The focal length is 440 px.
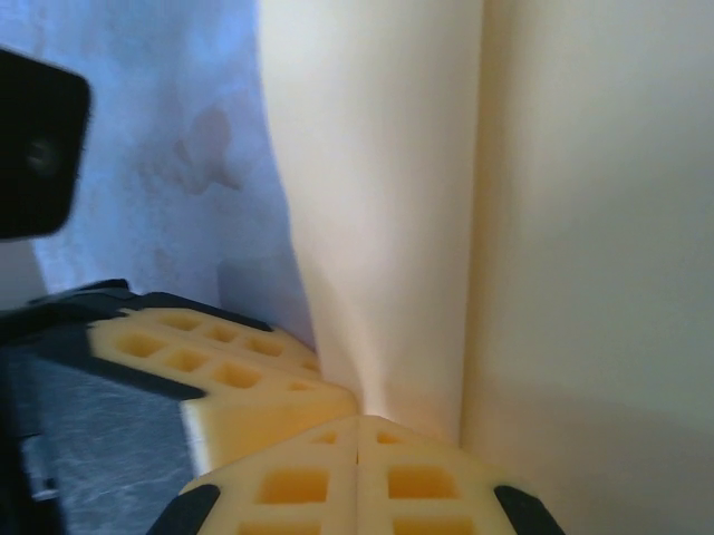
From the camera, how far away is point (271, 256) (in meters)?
0.129

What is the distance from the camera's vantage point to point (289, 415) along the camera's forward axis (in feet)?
0.308

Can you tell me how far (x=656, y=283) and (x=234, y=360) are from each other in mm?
86

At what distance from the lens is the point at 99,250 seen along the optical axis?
0.231m

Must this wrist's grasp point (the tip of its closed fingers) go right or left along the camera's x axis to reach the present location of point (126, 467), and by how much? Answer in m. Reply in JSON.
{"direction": "left", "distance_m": 0.048}

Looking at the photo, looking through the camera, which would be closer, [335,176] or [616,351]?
[616,351]

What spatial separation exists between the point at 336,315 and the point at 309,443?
39 mm

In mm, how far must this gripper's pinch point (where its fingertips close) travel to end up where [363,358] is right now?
20

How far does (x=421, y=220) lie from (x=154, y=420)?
0.066 m

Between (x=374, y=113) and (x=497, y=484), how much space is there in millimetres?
73

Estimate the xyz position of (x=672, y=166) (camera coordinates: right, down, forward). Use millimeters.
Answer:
(44, -15, 61)

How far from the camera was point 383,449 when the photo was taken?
0.074m

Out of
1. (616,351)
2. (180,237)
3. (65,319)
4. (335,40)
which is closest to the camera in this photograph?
(616,351)

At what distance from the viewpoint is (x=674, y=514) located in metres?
0.068

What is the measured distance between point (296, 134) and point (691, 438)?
0.100 m

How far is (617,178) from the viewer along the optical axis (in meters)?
0.066

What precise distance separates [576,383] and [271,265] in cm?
8.6

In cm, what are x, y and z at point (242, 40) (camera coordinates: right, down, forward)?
(-3.2, -6.5, 12.2)

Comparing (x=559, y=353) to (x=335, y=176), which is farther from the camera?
(x=335, y=176)

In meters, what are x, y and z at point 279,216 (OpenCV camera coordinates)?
(-0.022, -0.016, 0.123)

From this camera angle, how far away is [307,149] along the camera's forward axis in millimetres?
109

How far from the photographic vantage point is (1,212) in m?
0.087

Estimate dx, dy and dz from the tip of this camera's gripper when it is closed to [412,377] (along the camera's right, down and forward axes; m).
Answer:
(0.012, -0.011, 0.006)

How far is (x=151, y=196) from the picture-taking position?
17.7 centimetres

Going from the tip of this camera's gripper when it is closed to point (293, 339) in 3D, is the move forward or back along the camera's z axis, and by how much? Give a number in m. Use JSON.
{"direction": "forward", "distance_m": 0.032}

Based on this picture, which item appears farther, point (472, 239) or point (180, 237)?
point (180, 237)

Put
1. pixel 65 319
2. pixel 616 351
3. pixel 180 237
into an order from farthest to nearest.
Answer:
pixel 180 237
pixel 65 319
pixel 616 351
